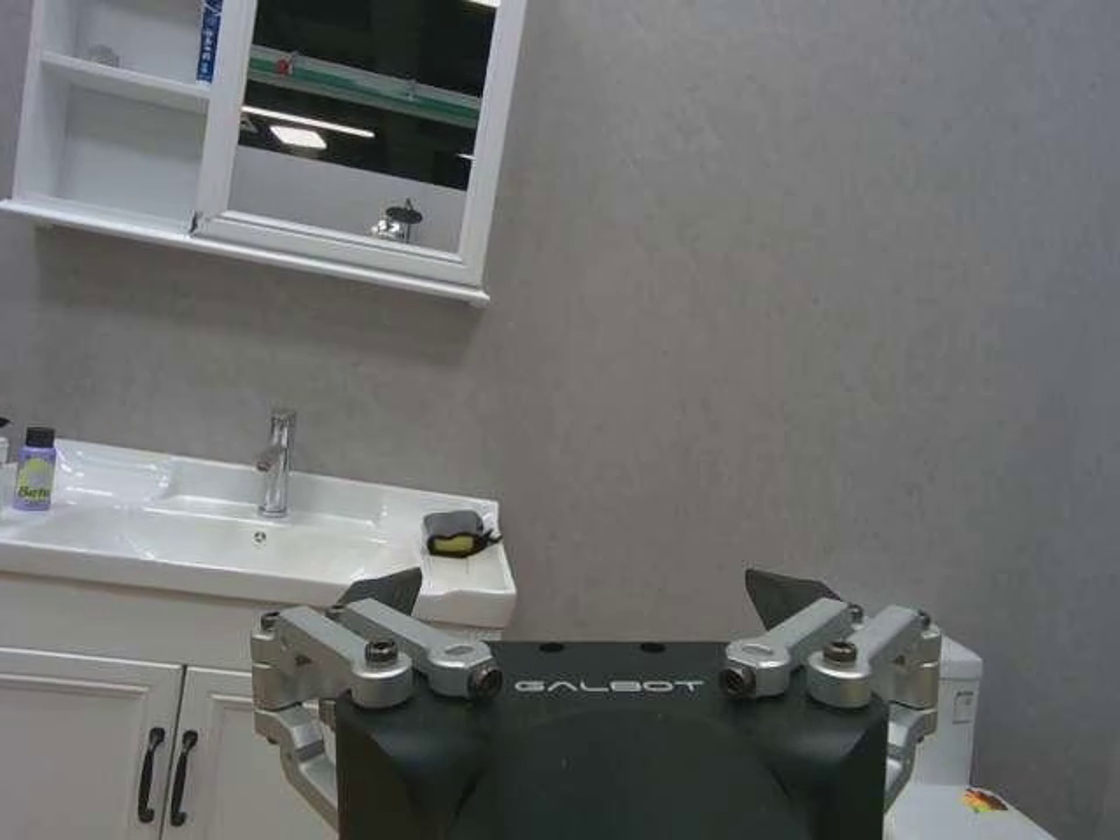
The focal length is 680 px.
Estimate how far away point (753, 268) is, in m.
1.353
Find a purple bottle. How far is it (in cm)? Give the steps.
Location: (37, 455)
Opposite edges: (30, 509), (41, 428)
Apparent size = sqrt((41 - 30)^2 + (509 - 428)^2) = 82 px
True size ≈ 12.4 cm
Distance = focal length * true size / apparent size = 680 * 12.4 / 82 = 102.8 cm
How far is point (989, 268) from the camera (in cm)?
142.1
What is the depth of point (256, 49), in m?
1.095
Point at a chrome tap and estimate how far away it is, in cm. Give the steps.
Location: (273, 462)
Opposite edges: (268, 517), (279, 411)
Apparent size = sqrt((279 - 268)^2 + (517 - 411)^2) = 107 px
True size ≈ 19.0 cm
Distance = focal length * true size / apparent size = 680 * 19.0 / 107 = 120.7 cm
